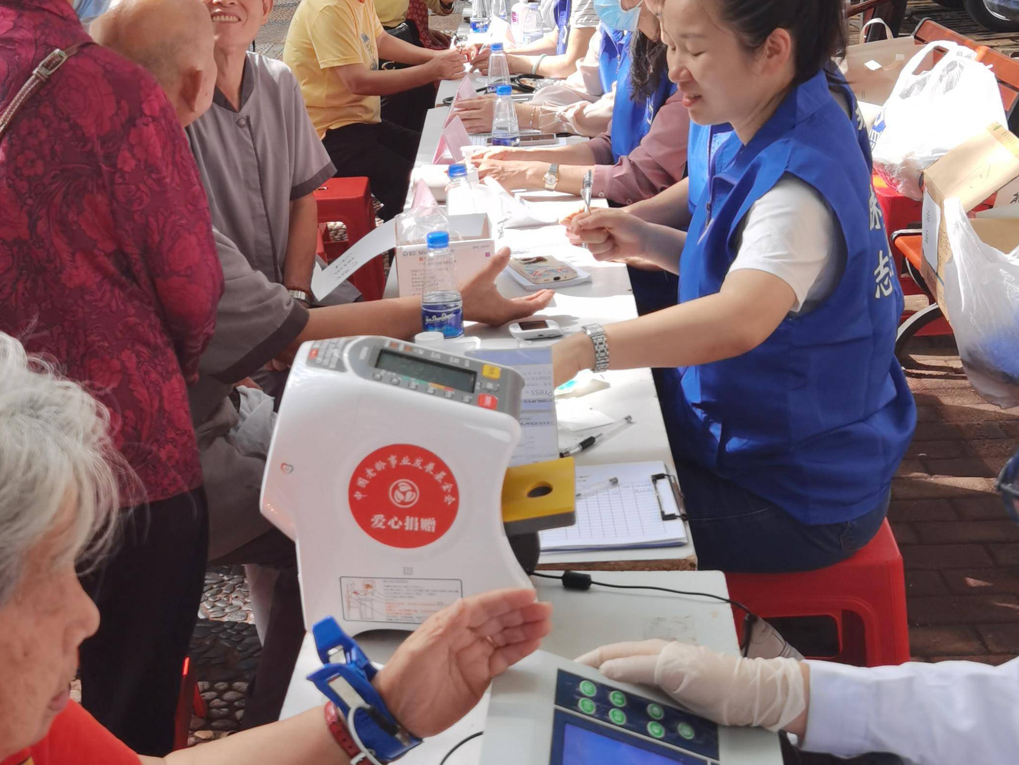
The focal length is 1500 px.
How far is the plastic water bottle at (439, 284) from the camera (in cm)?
262.7
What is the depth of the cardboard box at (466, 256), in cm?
302.9
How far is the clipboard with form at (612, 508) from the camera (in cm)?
216.0
